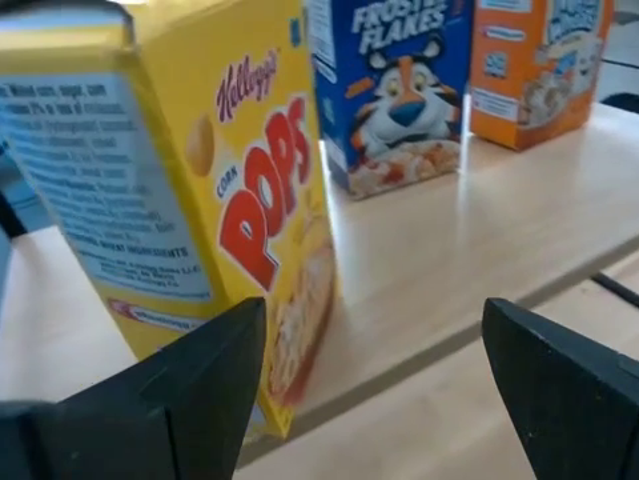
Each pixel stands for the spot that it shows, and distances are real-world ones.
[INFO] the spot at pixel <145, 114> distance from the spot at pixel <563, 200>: 8.4 in
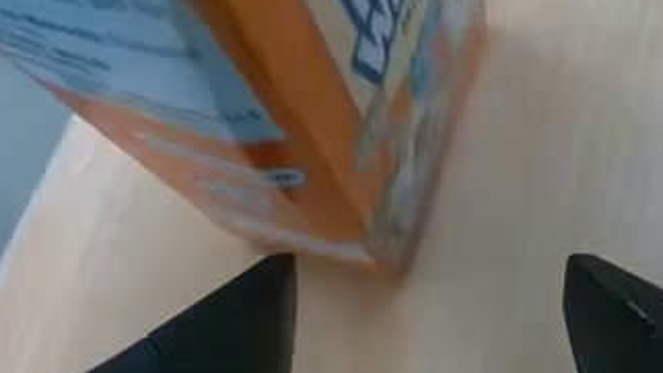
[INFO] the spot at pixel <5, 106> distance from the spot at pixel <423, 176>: 62.6 in
